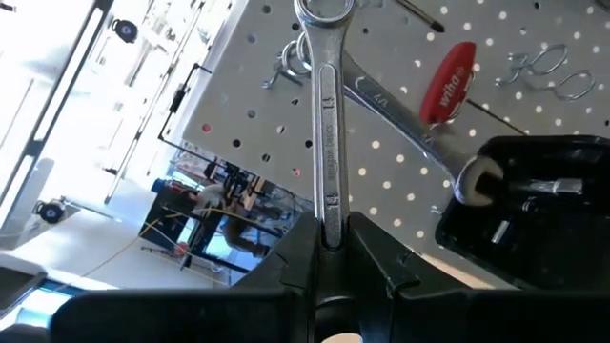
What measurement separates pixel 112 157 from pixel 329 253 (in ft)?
13.279

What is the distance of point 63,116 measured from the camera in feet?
8.078

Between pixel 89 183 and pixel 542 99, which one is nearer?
pixel 542 99

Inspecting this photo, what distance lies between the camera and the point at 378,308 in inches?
2.80

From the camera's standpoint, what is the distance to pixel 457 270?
0.924ft

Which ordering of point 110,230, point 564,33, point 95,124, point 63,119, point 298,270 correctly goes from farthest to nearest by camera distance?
1. point 110,230
2. point 95,124
3. point 63,119
4. point 564,33
5. point 298,270

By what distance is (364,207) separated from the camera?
10.15 inches

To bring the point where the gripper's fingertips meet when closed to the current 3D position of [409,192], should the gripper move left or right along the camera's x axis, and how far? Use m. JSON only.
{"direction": "right", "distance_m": 0.077}

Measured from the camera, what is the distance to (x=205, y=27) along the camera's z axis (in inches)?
136.46

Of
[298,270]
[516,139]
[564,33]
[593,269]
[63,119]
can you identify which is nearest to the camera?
[298,270]

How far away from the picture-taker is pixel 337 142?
10.2 cm

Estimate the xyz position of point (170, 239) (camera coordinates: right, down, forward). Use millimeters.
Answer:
(-1292, 621, 2902)

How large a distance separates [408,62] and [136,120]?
12.522 feet

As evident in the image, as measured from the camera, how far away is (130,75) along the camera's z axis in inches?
133.38

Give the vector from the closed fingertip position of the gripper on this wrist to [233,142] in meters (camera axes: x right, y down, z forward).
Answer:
(-0.065, -0.043, 0.124)

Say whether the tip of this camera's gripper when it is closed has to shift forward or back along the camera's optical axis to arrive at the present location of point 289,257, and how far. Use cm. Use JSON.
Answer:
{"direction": "back", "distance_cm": 3.8}

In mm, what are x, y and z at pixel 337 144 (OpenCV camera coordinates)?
(10, -10, 102)

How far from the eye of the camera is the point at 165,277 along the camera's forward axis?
11.977 ft

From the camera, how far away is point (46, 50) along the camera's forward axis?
7.618 ft

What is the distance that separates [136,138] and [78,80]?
1.152 metres

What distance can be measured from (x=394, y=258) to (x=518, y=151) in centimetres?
22.9

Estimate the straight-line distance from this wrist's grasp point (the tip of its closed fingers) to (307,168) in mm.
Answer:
137

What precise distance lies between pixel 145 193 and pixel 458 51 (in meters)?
3.921

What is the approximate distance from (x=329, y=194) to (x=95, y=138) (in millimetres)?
4075

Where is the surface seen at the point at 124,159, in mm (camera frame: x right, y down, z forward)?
(-2079, -163, 3489)

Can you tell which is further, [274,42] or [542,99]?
[542,99]
